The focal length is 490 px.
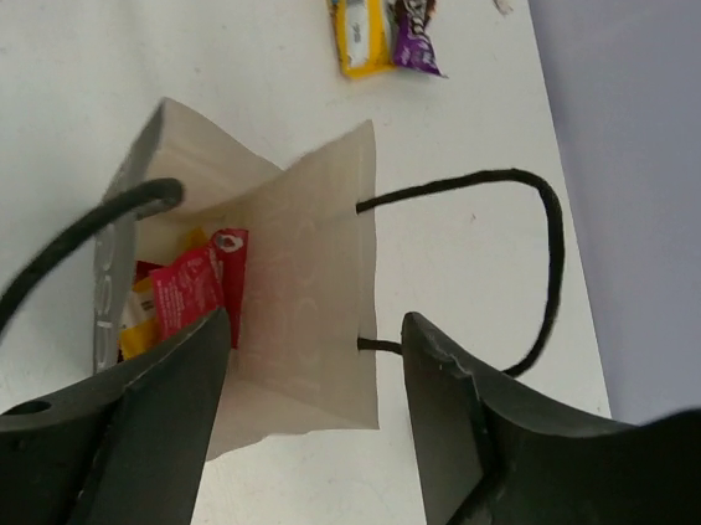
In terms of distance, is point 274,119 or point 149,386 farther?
point 274,119

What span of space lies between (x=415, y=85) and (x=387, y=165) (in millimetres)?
97

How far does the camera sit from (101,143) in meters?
0.348

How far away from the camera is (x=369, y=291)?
0.661 ft

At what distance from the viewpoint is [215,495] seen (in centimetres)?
36.8

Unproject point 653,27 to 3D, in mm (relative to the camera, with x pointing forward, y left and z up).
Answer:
(510, -313, 242)

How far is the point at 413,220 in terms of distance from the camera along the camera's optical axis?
1.604 ft

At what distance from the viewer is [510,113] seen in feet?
1.885

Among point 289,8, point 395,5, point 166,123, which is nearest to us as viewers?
point 166,123

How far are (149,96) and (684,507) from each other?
0.404 m

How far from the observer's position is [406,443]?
46.3 cm

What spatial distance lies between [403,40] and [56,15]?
0.294 m

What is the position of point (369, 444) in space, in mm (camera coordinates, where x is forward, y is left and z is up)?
(441, -17, -166)

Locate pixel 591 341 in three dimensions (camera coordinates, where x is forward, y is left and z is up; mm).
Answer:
(619, -304, -100)

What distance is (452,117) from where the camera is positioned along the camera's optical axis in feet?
1.728

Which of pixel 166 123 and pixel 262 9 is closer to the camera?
pixel 166 123

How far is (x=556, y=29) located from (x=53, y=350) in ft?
2.071

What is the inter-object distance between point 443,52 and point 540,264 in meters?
0.266

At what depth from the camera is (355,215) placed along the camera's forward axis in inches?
8.00

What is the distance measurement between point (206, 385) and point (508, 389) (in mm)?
73

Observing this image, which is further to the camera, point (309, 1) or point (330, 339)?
point (309, 1)

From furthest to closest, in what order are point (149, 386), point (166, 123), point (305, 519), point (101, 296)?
point (305, 519)
point (101, 296)
point (166, 123)
point (149, 386)

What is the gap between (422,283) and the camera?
488 mm
